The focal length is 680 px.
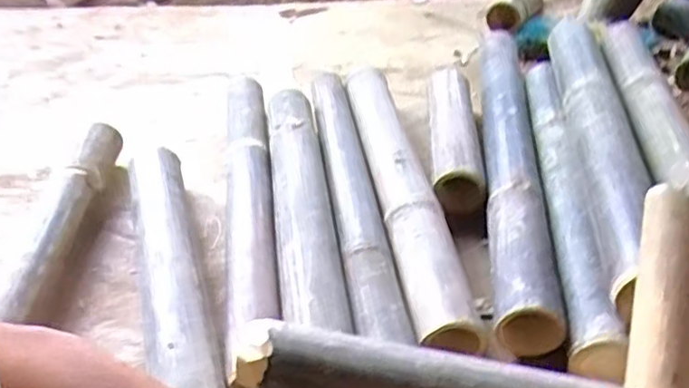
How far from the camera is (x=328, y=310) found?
0.709 meters

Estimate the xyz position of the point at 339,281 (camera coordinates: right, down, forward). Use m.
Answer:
(-0.005, 0.095, 0.742)

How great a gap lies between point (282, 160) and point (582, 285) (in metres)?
0.422

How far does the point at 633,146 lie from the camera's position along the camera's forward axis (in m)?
0.816

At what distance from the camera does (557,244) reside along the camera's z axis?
79.0 centimetres

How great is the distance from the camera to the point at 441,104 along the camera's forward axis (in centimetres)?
99.7

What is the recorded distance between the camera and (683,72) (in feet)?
3.596

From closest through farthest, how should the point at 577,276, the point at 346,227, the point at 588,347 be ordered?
the point at 588,347, the point at 577,276, the point at 346,227

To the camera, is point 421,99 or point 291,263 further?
point 421,99

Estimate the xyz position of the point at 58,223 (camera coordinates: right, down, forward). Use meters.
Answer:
(-0.353, 0.036, 0.839)

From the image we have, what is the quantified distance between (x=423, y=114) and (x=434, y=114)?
142 mm

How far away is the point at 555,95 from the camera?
1.011 metres

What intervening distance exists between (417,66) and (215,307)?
642mm

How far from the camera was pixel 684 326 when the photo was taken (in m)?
0.555

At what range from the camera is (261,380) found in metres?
0.575

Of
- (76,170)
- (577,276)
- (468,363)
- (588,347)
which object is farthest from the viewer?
(76,170)

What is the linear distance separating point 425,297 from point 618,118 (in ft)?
1.158

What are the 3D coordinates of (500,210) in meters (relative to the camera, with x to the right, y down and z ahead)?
(0.191, 0.021, 0.835)

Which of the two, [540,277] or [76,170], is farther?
[76,170]

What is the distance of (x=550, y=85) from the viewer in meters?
1.039

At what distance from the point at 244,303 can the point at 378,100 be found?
1.368ft

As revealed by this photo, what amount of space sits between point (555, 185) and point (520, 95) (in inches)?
8.78

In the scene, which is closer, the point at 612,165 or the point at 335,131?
the point at 612,165
